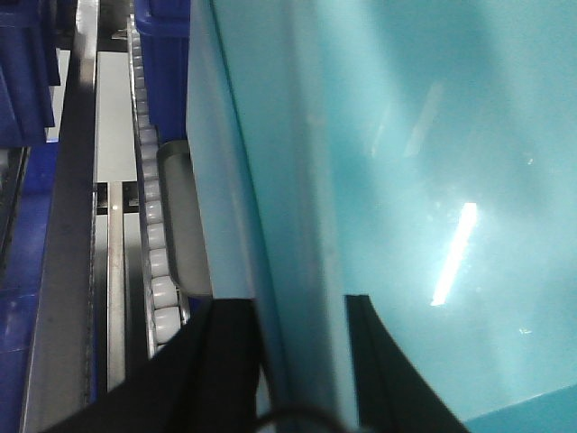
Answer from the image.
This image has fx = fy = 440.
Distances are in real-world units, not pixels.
[request] Distance of point x=477, y=179 relative to point x=172, y=277? A rough figure will do. Answer in a sentence.
[reply] The direct distance between point x=172, y=277 and point x=477, y=179 works out to 316 mm.
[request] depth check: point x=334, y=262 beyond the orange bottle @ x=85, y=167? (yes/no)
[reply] This image doesn't seem to have an orange bottle in it.
[request] Point to any bin wall, then give the depth in mm.
[reply] x=406, y=180, 217 mm
[request] Estimate depth: point x=548, y=244. A rough figure will do. Answer in a sentence.
[reply] The range from the camera to point x=548, y=244 is 220 mm.
[request] rollers visible? (yes/no)
[reply] Yes
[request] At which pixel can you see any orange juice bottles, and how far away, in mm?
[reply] I can't see the orange juice bottles here.
